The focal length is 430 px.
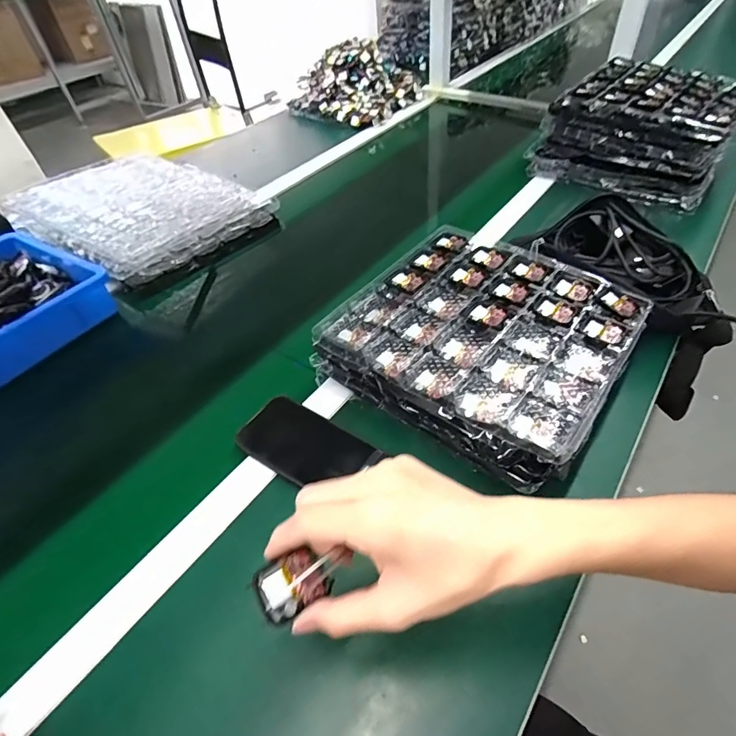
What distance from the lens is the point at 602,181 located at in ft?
2.599

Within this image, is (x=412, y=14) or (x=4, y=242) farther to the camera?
(x=412, y=14)

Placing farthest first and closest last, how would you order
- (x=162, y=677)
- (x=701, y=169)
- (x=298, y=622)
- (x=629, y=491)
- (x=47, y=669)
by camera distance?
(x=629, y=491)
(x=701, y=169)
(x=162, y=677)
(x=47, y=669)
(x=298, y=622)

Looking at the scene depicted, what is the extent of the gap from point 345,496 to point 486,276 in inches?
14.62

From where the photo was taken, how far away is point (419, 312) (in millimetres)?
496

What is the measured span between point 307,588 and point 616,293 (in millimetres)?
444

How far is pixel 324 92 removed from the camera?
1.178 meters

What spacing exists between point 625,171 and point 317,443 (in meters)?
0.724

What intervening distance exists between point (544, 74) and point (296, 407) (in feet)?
6.548

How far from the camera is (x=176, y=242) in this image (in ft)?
2.392

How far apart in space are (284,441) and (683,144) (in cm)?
76.7

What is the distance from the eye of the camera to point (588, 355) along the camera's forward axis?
0.426 metres

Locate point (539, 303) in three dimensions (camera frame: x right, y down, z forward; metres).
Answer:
(0.196, -0.071, 0.486)

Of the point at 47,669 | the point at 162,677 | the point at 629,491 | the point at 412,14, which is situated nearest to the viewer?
the point at 47,669

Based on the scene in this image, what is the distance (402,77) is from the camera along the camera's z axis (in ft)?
3.949

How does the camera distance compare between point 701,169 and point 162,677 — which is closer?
point 162,677

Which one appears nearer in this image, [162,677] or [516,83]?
[162,677]

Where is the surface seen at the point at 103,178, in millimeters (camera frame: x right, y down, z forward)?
(-448, -317, 818)

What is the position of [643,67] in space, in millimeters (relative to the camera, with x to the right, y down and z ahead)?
(546, -585, 874)

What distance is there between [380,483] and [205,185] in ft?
2.402

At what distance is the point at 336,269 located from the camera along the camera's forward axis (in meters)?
1.658

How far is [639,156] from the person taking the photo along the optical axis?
29.06 inches

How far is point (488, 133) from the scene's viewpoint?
1.519m
